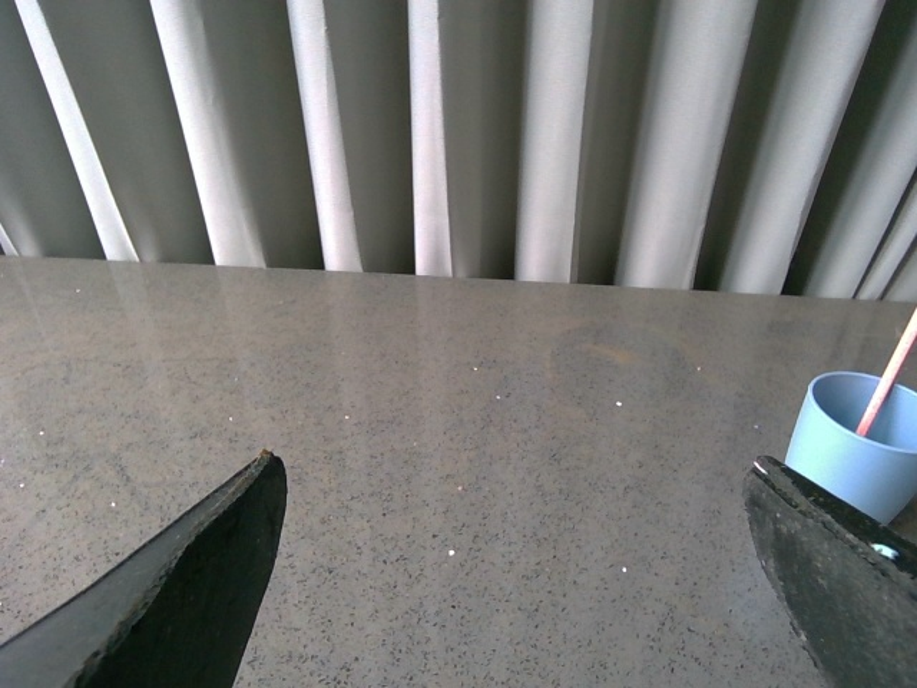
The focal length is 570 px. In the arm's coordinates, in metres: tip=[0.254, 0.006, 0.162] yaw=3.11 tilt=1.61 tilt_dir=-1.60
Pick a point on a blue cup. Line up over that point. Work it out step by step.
Blue cup: pixel (870, 472)
Where the gripper would land: below the picture
Error right in the picture: about 0.237 m
Error up in the picture: about 0.179 m
Picture right, in the arm's axes = (cos(yaw), sin(yaw)) = (cos(3.11), sin(3.11)) = (-1.000, 0.032)
Picture up, in the arm's axes = (-sin(yaw), cos(yaw)) = (-0.032, -1.000)
Move = error right * picture right + error up * picture up = 0.237 * (-1.000, 0.032) + 0.179 * (-0.032, -1.000) = (-0.243, -0.171) m
New position = tip + move = (0.254, 0.006) + (-0.243, -0.171) = (0.011, -0.165) m
Distance to move = sqrt((-0.243)^2 + (-0.171)^2) = 0.297 m
Lined up before moving (within 0.02 m)? 0.297 >= 0.02, so no
